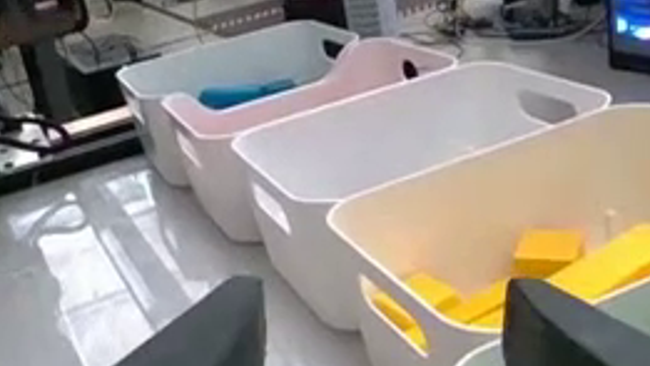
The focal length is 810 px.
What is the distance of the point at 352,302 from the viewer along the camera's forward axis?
413 millimetres

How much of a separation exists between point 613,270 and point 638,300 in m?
0.083

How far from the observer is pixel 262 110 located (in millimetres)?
652

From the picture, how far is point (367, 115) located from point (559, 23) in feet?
12.041

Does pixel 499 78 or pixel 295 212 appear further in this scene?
pixel 499 78

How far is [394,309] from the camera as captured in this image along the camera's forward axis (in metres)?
0.360

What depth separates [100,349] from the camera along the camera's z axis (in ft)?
1.468

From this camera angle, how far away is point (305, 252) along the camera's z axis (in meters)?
0.421

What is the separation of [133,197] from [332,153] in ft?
0.696

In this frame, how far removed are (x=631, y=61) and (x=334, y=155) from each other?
10.294 feet

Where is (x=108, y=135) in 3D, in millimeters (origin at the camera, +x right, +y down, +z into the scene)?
(-217, -48, 801)

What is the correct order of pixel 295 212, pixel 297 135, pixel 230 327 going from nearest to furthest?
pixel 230 327 → pixel 295 212 → pixel 297 135

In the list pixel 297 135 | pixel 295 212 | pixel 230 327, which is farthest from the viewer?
pixel 297 135

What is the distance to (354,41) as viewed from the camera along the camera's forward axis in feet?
2.246

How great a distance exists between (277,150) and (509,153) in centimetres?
15.8

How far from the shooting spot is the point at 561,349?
0.299ft

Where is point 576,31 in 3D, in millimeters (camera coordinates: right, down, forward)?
(1211, -734, 3892)

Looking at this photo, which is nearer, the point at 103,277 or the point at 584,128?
the point at 584,128

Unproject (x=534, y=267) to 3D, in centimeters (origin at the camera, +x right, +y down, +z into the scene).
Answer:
(10.2, 4.1, 39.6)

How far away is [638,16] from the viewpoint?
332.7 cm

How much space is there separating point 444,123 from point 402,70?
11.6 centimetres

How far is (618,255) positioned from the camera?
367 mm
